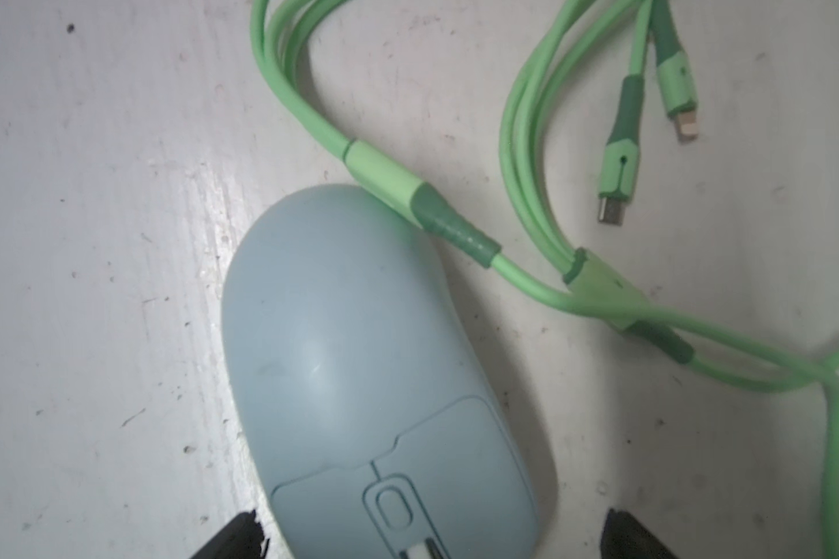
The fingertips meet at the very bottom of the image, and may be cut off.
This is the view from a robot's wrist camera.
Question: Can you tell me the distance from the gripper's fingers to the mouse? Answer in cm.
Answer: The distance from the fingertips to the mouse is 3.0 cm.

